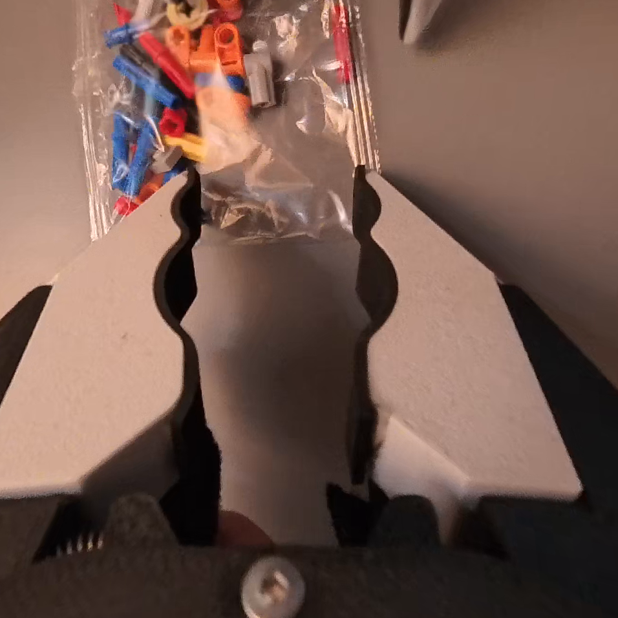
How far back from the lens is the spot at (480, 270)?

About 9.8 centimetres.

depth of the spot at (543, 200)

Its depth is about 14.9 centimetres.

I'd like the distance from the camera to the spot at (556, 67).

Roughly 14.7 centimetres.

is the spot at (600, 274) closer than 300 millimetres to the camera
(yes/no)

Yes

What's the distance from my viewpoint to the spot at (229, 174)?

It's about 15.3 centimetres away.

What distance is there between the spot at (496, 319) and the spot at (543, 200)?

Around 7.8 centimetres, point to point.

